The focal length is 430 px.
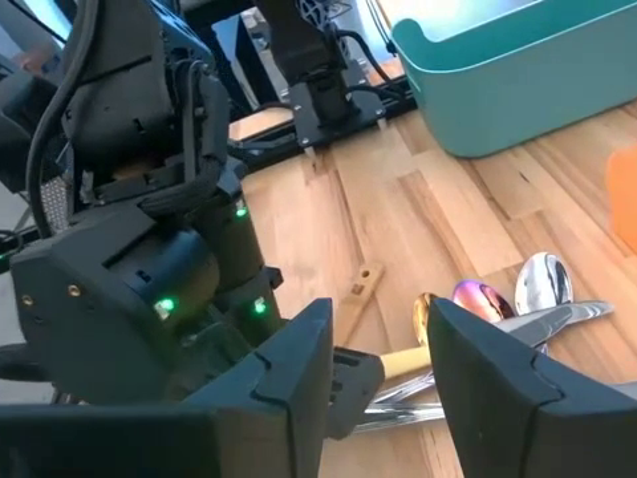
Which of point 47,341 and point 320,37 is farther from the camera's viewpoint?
point 320,37

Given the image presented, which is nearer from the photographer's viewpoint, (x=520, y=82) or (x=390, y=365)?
(x=390, y=365)

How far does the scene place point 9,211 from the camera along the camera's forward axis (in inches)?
120.73

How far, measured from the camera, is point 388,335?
0.36 m

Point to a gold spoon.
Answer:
(421, 312)

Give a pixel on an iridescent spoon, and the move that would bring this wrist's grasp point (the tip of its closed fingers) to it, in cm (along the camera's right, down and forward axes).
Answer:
[481,299], offset (11.1, 2.8, 22.3)

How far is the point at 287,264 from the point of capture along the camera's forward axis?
47.1cm

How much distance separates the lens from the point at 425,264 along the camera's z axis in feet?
1.32

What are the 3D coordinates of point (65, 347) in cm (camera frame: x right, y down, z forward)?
(-10.2, 4.4, 18.0)

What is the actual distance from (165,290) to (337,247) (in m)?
0.29

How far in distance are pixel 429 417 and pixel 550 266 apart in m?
0.15

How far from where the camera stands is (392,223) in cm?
45.6

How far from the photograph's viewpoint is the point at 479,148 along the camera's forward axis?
0.46 m

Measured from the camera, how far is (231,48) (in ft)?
3.57

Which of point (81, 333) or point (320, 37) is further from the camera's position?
point (320, 37)

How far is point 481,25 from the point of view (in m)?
0.53

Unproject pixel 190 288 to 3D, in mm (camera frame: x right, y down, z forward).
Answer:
(-56, 22, 192)

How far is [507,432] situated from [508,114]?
42.8 centimetres
